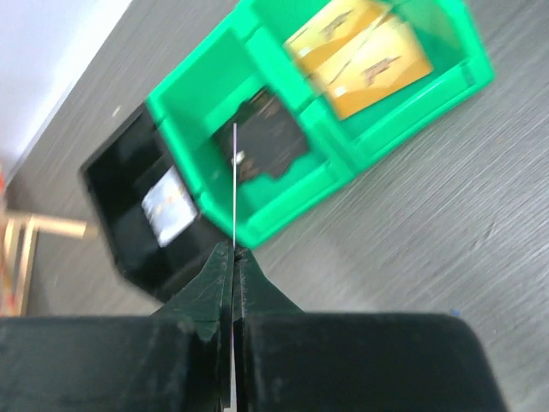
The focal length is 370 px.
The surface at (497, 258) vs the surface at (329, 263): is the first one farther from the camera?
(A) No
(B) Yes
(A) No
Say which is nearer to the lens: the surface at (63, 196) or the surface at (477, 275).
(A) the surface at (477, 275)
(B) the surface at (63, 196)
(A) the surface at (477, 275)
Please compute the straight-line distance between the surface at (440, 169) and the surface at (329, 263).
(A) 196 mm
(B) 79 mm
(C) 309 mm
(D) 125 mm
(D) 125 mm
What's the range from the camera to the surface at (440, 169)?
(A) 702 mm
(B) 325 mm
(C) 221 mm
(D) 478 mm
(B) 325 mm
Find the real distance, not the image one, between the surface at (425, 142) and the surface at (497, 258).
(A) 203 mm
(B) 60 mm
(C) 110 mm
(C) 110 mm
